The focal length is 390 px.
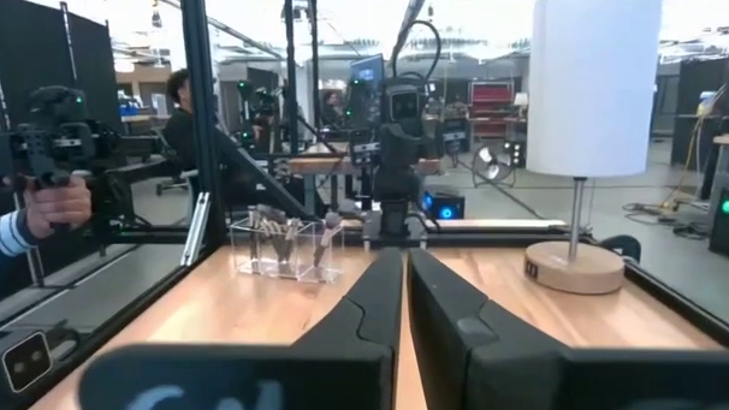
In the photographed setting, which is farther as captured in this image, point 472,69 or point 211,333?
point 472,69

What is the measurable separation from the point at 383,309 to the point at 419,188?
2.308 ft

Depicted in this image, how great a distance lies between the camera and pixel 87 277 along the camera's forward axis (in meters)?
2.47

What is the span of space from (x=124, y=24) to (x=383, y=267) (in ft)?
14.85

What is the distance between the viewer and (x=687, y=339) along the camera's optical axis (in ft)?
1.47

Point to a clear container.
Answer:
[284,260]

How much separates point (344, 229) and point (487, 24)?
13.484 ft

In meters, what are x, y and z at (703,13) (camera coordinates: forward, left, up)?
(3.682, -3.154, 1.779)

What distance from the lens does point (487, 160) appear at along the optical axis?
4439 mm

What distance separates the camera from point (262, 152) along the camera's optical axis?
7.062 feet

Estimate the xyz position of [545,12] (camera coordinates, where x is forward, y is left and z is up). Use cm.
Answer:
(52.3, -24.1, 25.6)

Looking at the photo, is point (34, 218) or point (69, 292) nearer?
point (34, 218)

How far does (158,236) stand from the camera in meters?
0.78

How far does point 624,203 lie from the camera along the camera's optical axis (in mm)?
3942

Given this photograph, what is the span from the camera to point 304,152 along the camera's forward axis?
2.21 metres

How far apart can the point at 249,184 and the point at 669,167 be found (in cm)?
455.6

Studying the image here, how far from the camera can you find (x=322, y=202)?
2105 mm

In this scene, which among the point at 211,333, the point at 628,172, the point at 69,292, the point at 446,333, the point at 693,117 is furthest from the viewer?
the point at 693,117
